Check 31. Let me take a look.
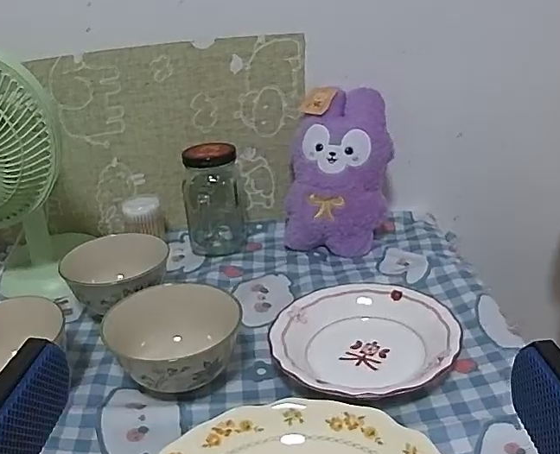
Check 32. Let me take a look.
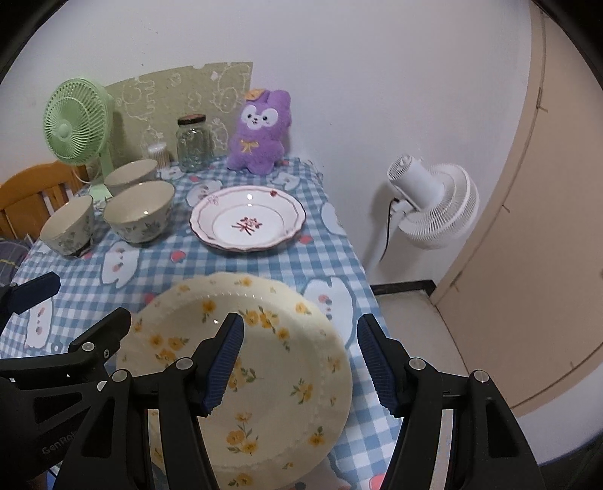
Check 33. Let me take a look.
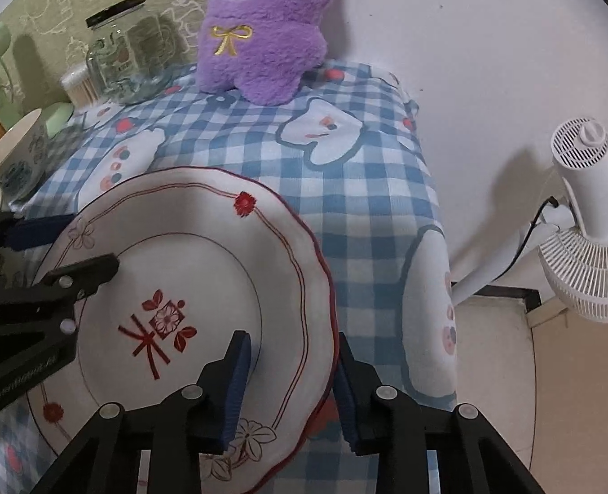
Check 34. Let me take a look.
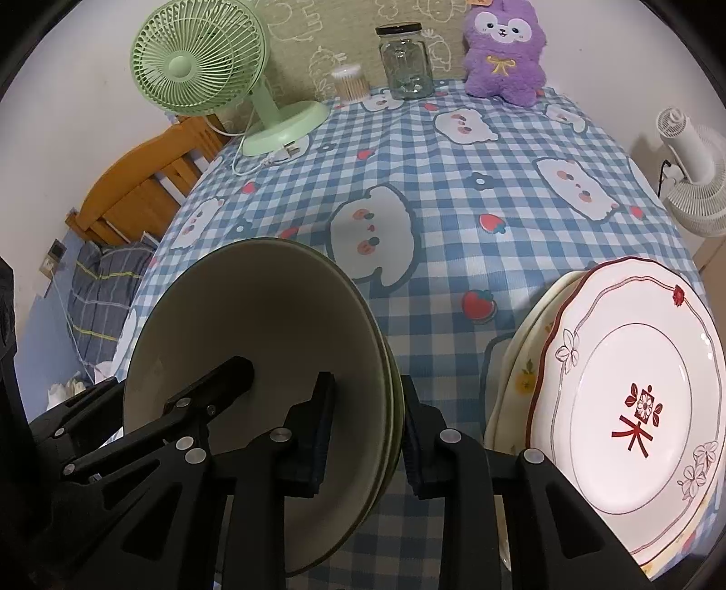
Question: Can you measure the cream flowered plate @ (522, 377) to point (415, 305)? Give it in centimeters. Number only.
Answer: 9.4

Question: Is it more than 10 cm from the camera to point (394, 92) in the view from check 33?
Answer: yes

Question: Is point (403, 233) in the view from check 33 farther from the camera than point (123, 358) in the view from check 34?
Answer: no

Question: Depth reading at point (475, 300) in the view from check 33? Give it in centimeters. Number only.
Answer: 90.7

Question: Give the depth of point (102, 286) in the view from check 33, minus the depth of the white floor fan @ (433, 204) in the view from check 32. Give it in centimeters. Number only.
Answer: -42.2

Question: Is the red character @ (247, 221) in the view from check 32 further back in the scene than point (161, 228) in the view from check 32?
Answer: yes

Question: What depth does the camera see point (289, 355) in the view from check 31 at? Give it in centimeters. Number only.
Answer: 48.0

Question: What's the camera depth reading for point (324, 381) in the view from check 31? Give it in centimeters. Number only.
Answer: 43.1

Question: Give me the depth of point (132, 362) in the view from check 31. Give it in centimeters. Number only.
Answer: 41.0

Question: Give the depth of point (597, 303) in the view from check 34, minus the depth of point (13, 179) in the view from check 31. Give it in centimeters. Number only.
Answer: -42.9

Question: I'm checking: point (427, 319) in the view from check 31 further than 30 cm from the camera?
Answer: yes

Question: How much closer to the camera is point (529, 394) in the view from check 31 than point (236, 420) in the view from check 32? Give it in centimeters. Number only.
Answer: 6.2

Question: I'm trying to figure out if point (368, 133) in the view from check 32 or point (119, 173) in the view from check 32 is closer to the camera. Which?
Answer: point (119, 173) in the view from check 32

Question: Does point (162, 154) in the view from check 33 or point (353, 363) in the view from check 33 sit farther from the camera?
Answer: point (162, 154) in the view from check 33

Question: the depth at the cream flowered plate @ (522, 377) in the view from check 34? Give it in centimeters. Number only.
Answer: 11.5

